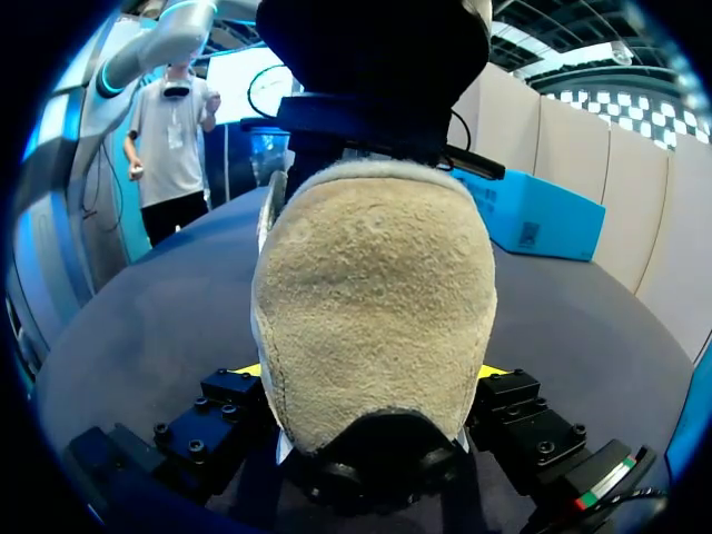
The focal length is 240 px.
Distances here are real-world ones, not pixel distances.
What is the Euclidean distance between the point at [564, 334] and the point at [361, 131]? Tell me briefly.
Looks like 25.5 centimeters.
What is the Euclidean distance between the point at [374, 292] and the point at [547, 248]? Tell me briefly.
Looks like 45.7 centimeters.
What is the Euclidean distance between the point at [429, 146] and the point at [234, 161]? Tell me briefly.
Looks like 217.4 centimeters.
